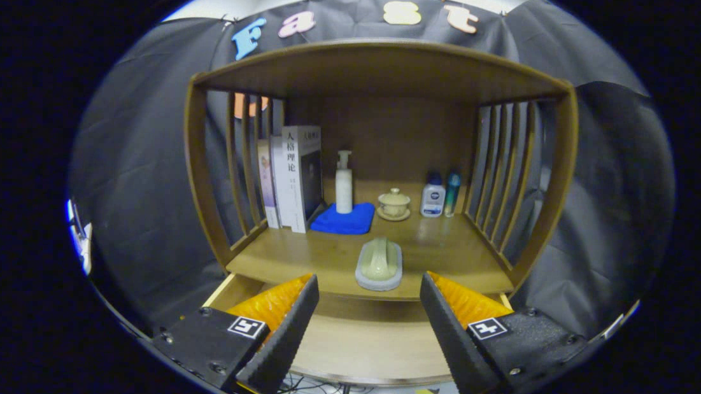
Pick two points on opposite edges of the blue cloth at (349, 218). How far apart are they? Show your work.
Real span ~ 14.3 cm
Endpoints: (316, 218), (372, 218)
Span in pixels = 372 - 316 = 56 px
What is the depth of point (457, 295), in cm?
10.7
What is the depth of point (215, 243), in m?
0.280
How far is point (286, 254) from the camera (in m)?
0.368
